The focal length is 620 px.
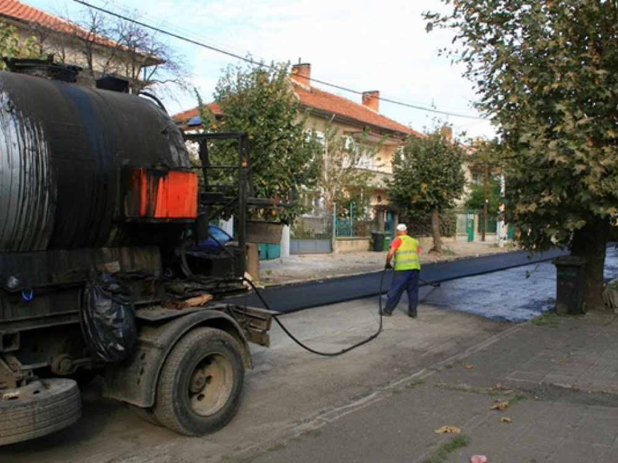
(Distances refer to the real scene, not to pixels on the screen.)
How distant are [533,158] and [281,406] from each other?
521 cm

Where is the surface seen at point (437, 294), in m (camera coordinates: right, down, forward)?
(2.79, 1.36, 13.27)

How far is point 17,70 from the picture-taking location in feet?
15.8

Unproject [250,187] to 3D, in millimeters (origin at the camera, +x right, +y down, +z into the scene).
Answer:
(-578, -438, 6120)

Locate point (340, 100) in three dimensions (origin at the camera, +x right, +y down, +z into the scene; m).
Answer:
(1.91, -8.01, 37.49)

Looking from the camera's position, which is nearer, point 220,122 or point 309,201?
point 220,122

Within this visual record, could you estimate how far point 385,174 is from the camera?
106 ft

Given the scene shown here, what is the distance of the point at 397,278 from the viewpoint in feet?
34.0

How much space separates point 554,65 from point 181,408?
7.15m

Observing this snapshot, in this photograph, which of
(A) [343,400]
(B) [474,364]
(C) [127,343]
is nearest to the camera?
(C) [127,343]

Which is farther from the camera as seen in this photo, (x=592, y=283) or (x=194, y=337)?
(x=592, y=283)

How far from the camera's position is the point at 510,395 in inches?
230

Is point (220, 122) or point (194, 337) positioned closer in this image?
point (194, 337)

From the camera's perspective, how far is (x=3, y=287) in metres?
4.05

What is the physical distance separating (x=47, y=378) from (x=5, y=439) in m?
0.76

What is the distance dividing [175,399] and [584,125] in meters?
6.86

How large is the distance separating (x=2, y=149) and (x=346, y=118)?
27527mm

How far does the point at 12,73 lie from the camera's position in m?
4.44

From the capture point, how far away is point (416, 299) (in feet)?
33.9

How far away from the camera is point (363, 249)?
1019 inches

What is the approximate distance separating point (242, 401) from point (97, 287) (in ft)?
6.91

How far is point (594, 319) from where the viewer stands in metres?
9.70

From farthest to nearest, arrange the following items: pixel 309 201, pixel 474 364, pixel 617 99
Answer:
pixel 309 201, pixel 617 99, pixel 474 364
